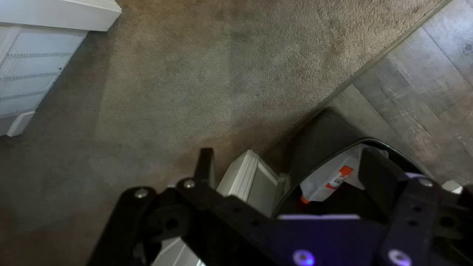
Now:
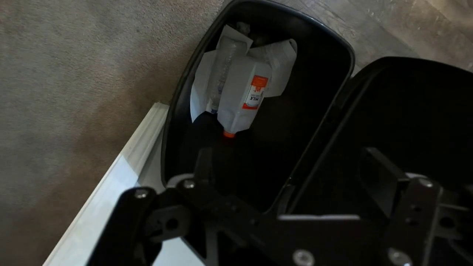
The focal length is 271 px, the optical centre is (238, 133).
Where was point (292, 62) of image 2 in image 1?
hidden
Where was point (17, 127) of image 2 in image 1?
[143, 134]
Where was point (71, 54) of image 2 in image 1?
[203, 97]
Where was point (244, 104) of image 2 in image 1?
[327, 183]
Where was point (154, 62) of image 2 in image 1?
[260, 120]
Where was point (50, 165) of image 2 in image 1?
[152, 168]
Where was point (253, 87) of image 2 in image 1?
[340, 173]
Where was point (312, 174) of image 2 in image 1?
out of view
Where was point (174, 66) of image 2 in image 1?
[274, 127]
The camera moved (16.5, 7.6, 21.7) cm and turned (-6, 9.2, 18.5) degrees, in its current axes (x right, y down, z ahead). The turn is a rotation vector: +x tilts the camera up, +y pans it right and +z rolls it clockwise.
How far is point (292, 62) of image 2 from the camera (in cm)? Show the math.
Match in image 1: hidden, so can't triangulate
Depth ≈ 71.0 cm
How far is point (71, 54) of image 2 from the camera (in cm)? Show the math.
Match in image 1: (203, 97)
Lens distortion: small
Without the rotation = (203, 97) rotated by (6, -9.2, -18.5) degrees = (142, 87)
Parallax in x = 142 − 71 = 71 px
Pixels from centre = 142 − 238 = -96 px
Depth = (focal length × move right − pixels from centre × move ahead) ÷ parallax = (271 × 16.5 − (-96) × 21.7) ÷ 71 = (4471.5 − (-2083.2)) ÷ 71 = 6554.7 ÷ 71 = 92.3 cm
